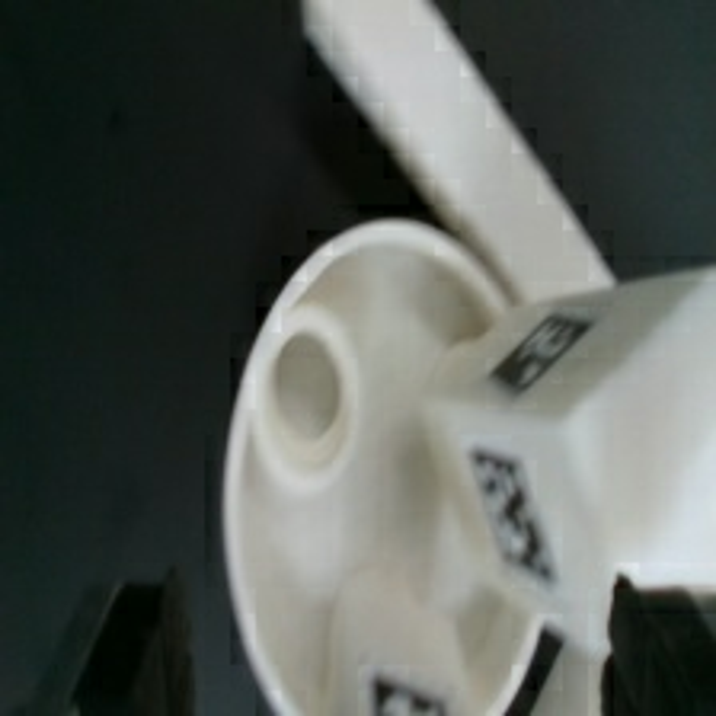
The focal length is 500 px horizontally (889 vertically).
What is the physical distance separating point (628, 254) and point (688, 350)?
11.1cm

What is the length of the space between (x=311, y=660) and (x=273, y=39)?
4.63 inches

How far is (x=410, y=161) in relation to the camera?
0.164m

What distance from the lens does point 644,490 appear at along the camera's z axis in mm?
90

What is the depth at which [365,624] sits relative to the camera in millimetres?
163

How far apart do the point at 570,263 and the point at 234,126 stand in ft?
0.366

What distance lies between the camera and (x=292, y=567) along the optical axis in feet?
0.553

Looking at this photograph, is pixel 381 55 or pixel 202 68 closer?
pixel 381 55

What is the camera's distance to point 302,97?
17.3 centimetres

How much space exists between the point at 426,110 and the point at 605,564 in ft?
0.285

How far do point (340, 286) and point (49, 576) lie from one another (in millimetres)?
114

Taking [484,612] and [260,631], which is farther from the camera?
[484,612]

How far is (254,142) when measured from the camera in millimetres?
172

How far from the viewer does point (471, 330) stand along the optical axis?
0.167 m

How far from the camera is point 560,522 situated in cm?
10.2

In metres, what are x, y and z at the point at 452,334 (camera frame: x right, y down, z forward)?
(0.030, -0.004, 0.172)

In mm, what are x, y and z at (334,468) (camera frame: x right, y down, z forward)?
(-10, 22, 172)

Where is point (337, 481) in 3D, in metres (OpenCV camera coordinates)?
(-0.009, 0.025, 0.173)

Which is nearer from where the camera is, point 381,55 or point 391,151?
point 381,55

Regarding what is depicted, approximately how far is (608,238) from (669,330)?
0.357ft

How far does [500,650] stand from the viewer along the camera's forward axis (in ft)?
0.570
